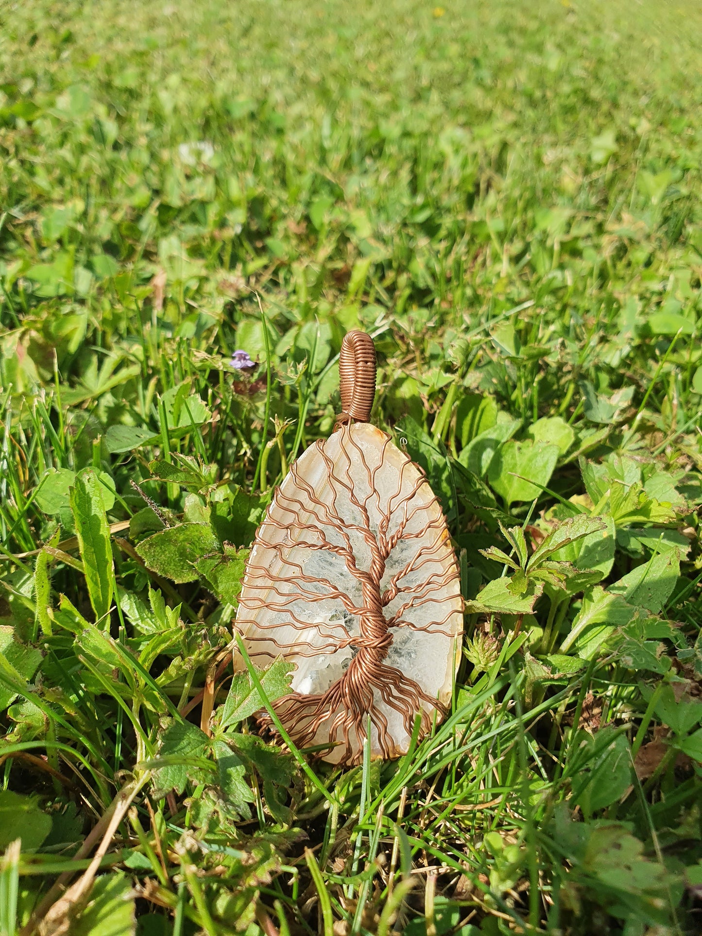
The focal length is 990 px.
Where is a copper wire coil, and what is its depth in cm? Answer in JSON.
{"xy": [357, 375], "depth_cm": 17.5}
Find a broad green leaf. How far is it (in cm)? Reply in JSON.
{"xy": [93, 539], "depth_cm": 18.1}
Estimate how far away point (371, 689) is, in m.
0.167
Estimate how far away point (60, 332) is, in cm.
24.2
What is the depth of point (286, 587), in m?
0.174
